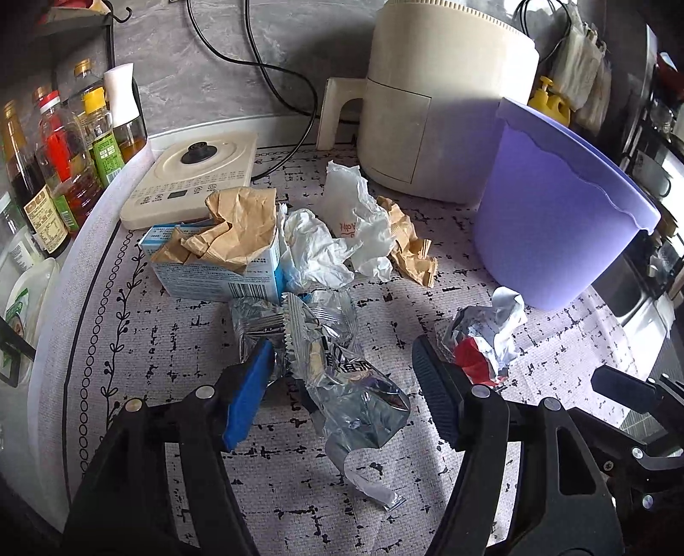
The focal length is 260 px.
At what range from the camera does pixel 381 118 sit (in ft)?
0.868

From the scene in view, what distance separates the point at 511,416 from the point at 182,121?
0.539 meters

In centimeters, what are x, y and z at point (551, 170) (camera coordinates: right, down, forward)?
(15.0, -7.4, 13.2)

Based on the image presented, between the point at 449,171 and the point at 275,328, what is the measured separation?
0.259 m

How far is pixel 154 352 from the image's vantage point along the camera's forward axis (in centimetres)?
16.3

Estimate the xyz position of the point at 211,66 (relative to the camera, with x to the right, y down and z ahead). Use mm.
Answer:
(-209, -336, 286)

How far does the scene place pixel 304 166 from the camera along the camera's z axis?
35.8 centimetres

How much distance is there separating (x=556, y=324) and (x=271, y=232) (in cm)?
29.1

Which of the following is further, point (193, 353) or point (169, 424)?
point (193, 353)

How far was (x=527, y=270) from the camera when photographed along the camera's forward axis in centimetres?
19.5

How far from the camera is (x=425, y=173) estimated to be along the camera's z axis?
28.3 cm

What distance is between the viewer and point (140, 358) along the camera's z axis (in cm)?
15.6

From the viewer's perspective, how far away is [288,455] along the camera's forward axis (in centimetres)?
13.2

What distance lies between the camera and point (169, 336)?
0.570 ft

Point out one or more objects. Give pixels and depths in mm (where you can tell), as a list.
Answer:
- purple bucket (569,214)
- silver wrapper (342,368): 110 mm

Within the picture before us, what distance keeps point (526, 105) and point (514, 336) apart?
0.903 ft

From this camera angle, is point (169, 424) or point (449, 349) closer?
point (169, 424)

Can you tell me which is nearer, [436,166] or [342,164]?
[436,166]
